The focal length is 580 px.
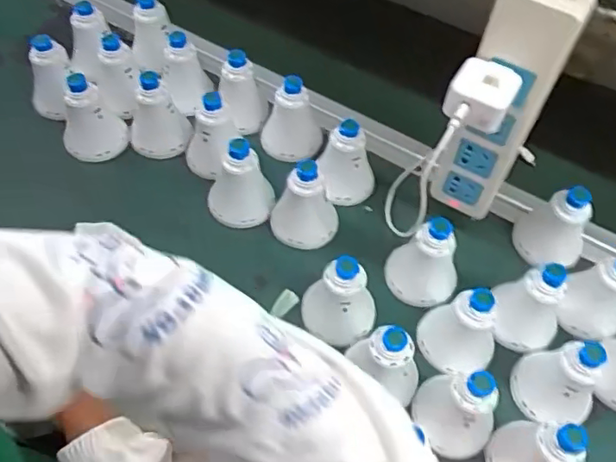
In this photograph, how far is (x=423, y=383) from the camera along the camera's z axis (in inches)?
19.00

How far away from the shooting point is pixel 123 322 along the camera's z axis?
26.5cm

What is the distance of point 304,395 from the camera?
0.280 m

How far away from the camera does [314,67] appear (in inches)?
29.03

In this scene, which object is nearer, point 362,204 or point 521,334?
point 521,334

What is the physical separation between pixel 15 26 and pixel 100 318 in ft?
2.068

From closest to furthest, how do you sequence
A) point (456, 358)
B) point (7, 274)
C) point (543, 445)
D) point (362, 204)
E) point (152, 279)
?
point (7, 274) < point (152, 279) < point (543, 445) < point (456, 358) < point (362, 204)

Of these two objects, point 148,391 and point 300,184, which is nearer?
point 148,391

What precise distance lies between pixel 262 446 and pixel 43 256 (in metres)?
0.137

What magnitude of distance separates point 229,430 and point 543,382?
300mm

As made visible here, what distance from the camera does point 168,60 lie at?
0.612 m

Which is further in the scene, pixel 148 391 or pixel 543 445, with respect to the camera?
pixel 543 445

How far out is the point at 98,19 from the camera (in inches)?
25.04

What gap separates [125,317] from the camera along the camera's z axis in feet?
0.870

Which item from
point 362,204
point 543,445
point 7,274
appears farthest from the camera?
point 362,204

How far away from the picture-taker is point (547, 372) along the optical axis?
0.475m

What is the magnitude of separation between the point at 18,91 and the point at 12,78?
0.016 m

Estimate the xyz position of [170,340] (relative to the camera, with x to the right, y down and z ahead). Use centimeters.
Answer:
(-6.4, 5.2, 27.1)

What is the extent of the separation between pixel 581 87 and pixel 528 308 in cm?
36.4

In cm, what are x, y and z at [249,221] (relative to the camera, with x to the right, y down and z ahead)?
(-5.7, -1.0, 56.9)

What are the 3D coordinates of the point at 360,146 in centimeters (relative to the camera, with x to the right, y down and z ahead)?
(5.0, -8.0, 55.2)

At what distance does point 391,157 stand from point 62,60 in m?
0.368

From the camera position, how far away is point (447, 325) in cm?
51.2
